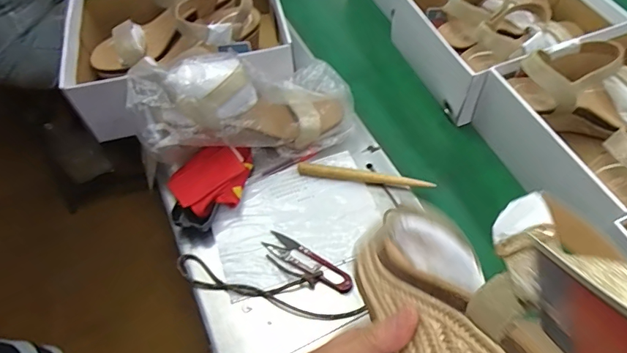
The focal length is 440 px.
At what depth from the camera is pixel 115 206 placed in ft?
5.132

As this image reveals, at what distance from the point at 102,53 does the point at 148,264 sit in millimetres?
1083

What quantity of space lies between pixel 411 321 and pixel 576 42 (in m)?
0.479

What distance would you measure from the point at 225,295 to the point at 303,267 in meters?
0.094

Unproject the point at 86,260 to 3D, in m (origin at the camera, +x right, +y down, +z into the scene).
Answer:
(-0.843, 0.311, 1.670)

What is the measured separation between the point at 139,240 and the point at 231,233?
1178 millimetres

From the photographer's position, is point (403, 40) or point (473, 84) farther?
point (403, 40)

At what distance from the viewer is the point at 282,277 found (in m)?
0.518

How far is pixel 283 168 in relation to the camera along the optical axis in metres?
0.605

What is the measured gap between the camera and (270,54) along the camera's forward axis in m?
0.583

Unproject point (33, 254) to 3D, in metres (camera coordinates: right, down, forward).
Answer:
(-1.057, 0.293, 1.698)

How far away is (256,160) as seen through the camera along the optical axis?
1.999ft

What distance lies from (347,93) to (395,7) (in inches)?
7.98

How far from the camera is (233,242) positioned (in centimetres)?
54.7

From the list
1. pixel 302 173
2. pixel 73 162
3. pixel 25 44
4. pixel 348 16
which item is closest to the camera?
pixel 302 173

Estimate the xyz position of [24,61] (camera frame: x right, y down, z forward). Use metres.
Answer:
(-0.687, -0.273, 1.061)

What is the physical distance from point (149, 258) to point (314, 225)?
1.224 meters

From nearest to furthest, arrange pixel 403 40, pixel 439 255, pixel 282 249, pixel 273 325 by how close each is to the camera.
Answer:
pixel 439 255 → pixel 273 325 → pixel 282 249 → pixel 403 40

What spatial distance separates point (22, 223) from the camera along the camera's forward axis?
1.650 m

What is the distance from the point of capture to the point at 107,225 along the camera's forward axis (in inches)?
63.19

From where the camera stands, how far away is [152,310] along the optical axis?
1.627 metres

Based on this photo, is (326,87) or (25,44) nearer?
(326,87)
